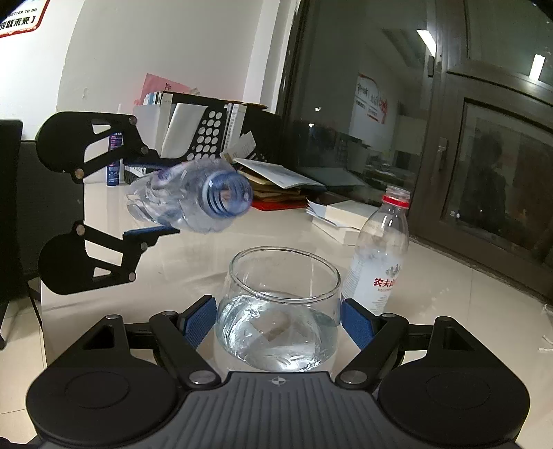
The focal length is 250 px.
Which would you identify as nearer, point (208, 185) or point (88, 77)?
point (208, 185)

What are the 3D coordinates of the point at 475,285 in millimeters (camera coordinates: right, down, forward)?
(480, 106, 488)

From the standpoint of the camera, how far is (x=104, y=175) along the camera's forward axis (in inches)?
29.57

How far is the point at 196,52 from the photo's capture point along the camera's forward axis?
2.507 ft

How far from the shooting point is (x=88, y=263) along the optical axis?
0.487 feet

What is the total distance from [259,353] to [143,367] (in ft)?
0.228

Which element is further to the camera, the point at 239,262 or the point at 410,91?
the point at 410,91

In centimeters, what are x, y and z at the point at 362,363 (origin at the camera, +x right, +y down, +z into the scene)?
(2.2, 3.3, 6.1)

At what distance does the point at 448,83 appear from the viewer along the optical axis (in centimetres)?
54.7

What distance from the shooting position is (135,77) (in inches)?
25.96

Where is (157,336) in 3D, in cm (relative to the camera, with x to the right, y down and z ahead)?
(-4.0, 3.1, 7.3)

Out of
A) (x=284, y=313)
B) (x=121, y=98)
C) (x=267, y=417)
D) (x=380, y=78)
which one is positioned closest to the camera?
(x=267, y=417)

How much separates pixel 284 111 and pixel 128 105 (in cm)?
64.4

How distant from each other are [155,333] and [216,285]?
0.283m

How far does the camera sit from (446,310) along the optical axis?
36.9 centimetres

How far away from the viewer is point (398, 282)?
44.9 centimetres

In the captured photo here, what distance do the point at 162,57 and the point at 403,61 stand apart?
85.3 cm

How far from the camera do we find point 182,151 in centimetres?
70.6

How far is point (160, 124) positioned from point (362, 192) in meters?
0.701

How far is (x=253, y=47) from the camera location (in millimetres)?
926

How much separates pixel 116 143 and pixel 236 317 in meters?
0.840

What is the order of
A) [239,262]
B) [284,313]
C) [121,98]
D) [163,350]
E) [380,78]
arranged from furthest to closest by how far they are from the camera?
[380,78], [121,98], [239,262], [284,313], [163,350]

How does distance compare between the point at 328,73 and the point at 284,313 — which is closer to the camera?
the point at 284,313
